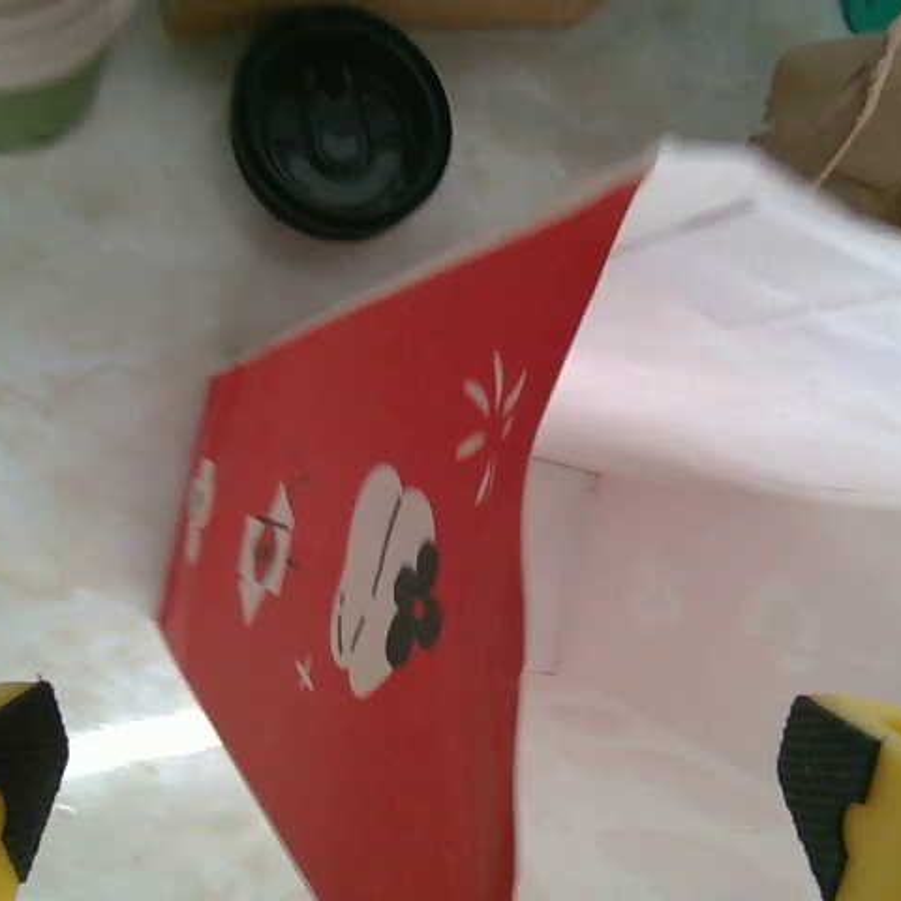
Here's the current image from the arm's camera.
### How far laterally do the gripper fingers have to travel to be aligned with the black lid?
Measured left/right from the fingertips, the black lid sits 3.5 centimeters to the left.

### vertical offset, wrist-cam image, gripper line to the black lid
In the end effector frame, the vertical misalignment between the approach axis and the black lid is 6.7 centimeters up.

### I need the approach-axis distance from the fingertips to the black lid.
The remaining forward travel before the fingers are even with the black lid is 27.2 centimeters.

